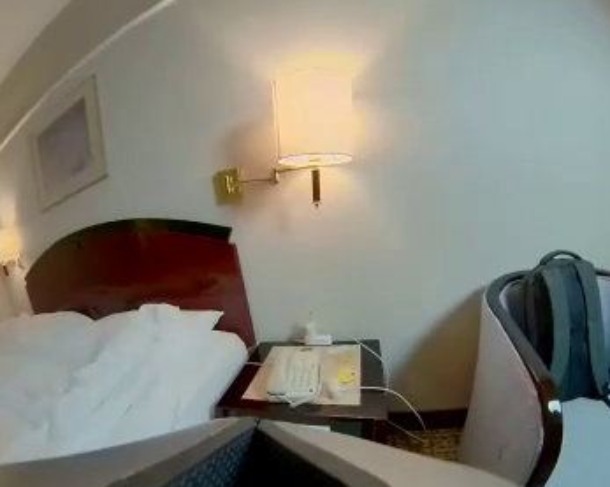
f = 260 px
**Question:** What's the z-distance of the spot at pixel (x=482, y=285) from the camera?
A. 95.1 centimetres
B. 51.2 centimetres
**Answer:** A

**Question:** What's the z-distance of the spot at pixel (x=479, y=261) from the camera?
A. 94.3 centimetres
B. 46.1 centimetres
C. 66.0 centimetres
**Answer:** A

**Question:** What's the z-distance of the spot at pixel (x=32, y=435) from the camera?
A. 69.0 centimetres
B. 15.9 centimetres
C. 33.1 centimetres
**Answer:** C

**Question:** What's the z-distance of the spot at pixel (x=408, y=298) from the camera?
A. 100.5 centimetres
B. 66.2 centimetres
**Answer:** A

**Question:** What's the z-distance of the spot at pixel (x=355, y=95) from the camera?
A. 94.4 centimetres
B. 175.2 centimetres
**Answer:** A

